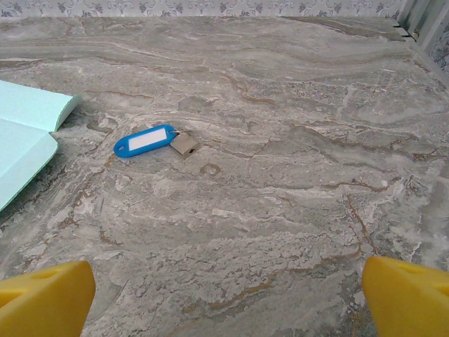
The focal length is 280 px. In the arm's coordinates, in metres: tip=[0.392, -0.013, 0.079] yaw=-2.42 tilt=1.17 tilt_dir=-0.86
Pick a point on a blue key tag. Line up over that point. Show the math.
Blue key tag: pixel (144, 140)
Spot straight below the gripper: (227, 318)
Gap right in the image: about -0.062 m
Gap up in the image: about 0.121 m
Image right, in the arm's axes = (cos(yaw), sin(yaw)) = (cos(-2.42), sin(-2.42)) = (-0.751, -0.661)
Image up, in the arm's axes = (-sin(yaw), cos(yaw)) = (0.661, -0.751)
Move = gap right * image right + gap up * image up = -0.062 * (-0.751, -0.661) + 0.121 * (0.661, -0.751) = (0.127, -0.050) m
New position = tip + move = (0.392, -0.013) + (0.127, -0.050) = (0.519, -0.063) m
Length of the move = sqrt(0.127^2 + (-0.050)^2) = 0.136 m
Lined up before the move (within 0.02 m)? 0.136 >= 0.02, so no
